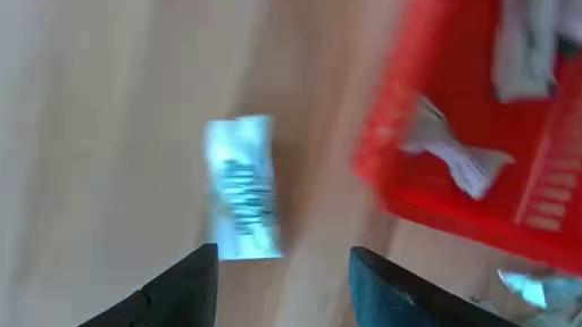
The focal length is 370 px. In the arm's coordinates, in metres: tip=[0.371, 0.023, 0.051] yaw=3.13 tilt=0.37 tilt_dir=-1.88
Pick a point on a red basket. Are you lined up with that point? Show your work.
Red basket: pixel (542, 217)
Spot straight below the gripper: (268, 247)
Offset right in the picture ≈ 0.127 m
Offset up in the picture ≈ 0.011 m
Picture right, in the arm's axes = (cos(yaw), sin(yaw)) = (cos(3.13), sin(3.13)) = (-1.000, 0.012)
Picture up, in the arm's axes = (-sin(yaw), cos(yaw)) = (-0.012, -1.000)
Move = offset right × picture right + offset up × picture up = 0.127 × (-1.000, 0.012) + 0.011 × (-0.012, -1.000) = (-0.127, -0.009) m
New position = tip + move = (0.371, 0.023) + (-0.127, -0.009) = (0.244, 0.014) m
Length of the move = √((-0.127)² + (-0.009)²) = 0.127 m
Lined up (within 0.02 m)? 0.127 ≥ 0.02, so no
